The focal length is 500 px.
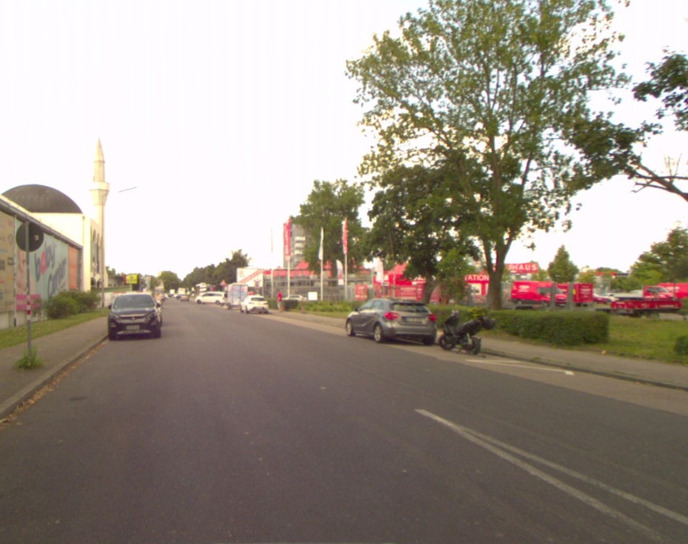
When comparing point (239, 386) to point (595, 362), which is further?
point (595, 362)

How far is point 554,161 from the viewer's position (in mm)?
31121

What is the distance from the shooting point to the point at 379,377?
10.2 m

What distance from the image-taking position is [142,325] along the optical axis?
613 inches

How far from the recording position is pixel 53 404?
22.6 ft

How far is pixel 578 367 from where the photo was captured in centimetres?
1284

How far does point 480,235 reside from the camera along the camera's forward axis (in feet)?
94.5

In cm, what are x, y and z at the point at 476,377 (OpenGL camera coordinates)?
(249, -218, -1113)

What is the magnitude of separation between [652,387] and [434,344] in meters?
6.66

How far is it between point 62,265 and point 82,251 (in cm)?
1182

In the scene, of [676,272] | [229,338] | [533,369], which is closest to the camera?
[533,369]

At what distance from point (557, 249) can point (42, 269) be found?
172 feet

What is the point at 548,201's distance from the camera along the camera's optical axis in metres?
35.0

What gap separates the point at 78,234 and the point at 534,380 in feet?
197

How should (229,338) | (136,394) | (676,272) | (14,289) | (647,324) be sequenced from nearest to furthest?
(136,394)
(229,338)
(647,324)
(14,289)
(676,272)

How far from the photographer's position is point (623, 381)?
1106 centimetres

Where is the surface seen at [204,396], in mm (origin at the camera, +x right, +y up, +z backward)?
(-2260, -1983, -7676)

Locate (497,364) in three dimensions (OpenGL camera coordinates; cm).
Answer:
(357, -233, -1382)

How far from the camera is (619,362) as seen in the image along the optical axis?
44.9 ft

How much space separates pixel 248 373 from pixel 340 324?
16.6 meters

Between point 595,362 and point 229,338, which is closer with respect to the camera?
point 595,362

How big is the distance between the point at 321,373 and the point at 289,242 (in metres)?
58.6

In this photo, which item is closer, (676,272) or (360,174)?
(360,174)
